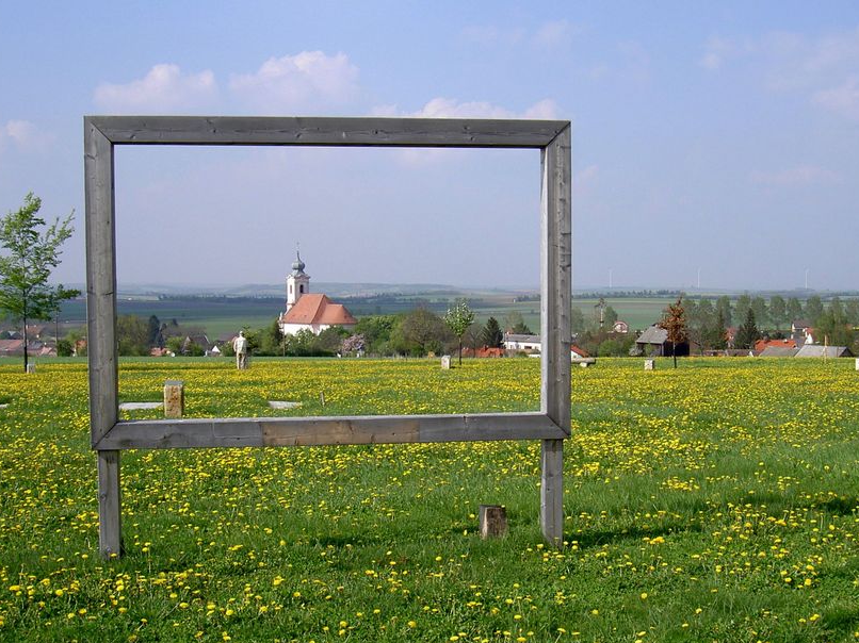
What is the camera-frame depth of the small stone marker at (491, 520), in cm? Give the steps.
Opposite edges: (493, 505), (493, 538)
Physical size parallel to the image plane ≈ 30.2 cm
Apparent size = 538 − 505 = 33 px
Focal length ≈ 960 px
Distance from the camera = focal length × physical size / apparent size = 960 × 30.2 / 33 = 878.5 cm
